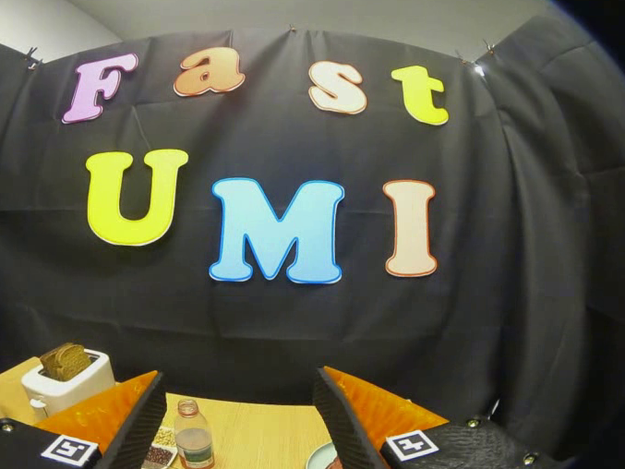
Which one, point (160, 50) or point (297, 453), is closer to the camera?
point (297, 453)

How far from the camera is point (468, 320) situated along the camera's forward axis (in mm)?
795

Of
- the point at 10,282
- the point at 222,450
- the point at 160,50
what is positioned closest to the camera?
the point at 222,450

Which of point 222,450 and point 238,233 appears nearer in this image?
point 222,450

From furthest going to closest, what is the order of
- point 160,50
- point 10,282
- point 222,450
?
1. point 160,50
2. point 10,282
3. point 222,450

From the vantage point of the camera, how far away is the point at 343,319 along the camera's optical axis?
0.772 m

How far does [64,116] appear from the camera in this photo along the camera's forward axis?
64.8cm

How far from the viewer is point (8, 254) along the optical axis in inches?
21.96

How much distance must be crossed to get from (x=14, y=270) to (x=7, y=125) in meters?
0.596

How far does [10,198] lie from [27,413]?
74.9 centimetres

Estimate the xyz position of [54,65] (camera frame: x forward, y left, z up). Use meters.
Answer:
(0.610, 0.884, 0.773)

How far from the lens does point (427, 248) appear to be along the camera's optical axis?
2.710ft

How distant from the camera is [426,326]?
0.790m

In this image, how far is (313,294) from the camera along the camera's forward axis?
0.771m

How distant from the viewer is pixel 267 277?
2.492 feet

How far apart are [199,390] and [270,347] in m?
0.263

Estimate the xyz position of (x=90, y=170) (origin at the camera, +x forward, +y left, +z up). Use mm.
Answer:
(685, 643, 234)

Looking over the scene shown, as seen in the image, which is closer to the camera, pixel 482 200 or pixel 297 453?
pixel 297 453

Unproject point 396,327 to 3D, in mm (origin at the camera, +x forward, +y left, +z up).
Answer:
(781, -249, -285)

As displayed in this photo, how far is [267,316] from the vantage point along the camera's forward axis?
750mm

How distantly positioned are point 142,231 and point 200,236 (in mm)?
166

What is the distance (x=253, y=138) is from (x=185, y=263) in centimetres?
44.4

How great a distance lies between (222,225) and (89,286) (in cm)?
45.8
